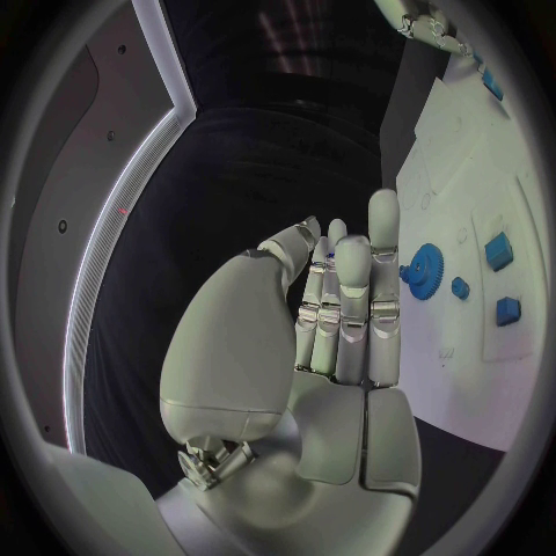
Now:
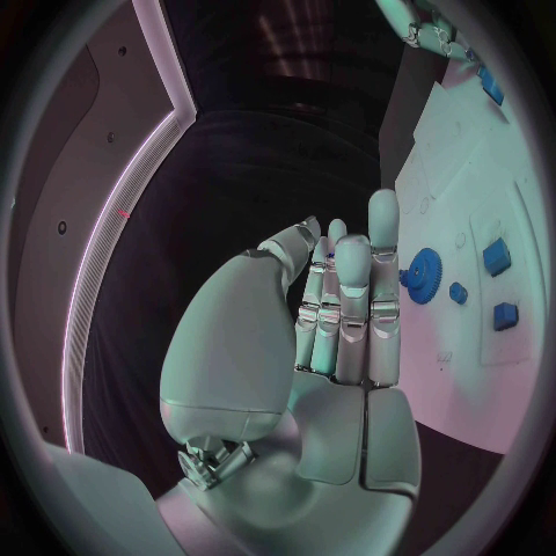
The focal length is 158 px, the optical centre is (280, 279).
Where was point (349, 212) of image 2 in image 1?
[350, 209]
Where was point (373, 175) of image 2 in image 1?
[374, 172]
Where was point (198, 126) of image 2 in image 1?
[198, 124]
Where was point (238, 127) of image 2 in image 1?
[238, 125]
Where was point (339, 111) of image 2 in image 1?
[340, 108]
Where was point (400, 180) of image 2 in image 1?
[401, 176]
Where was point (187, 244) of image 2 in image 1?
[187, 242]
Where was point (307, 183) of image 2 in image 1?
[308, 180]
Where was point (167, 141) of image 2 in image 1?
[167, 139]
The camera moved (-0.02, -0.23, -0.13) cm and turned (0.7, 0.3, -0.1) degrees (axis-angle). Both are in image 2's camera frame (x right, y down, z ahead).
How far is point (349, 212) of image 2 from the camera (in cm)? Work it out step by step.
Match in image 1: (350, 209)
Lens distortion: too large to triangulate
Depth by eye ≈ 64.1 cm
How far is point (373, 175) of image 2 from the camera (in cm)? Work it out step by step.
Match in image 1: (374, 172)
Lens distortion: too large to triangulate
Depth by eye ≈ 66.5 cm
